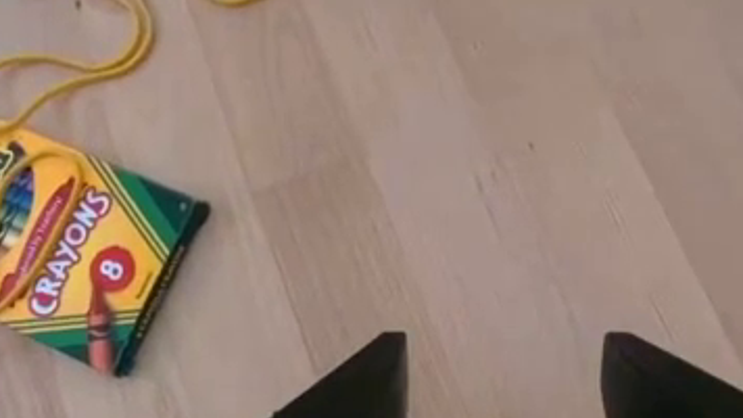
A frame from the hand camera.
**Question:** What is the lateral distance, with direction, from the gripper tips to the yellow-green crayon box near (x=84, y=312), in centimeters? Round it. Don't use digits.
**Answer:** Fifteen centimetres to the left.

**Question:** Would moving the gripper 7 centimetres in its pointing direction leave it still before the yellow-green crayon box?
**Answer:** Yep.

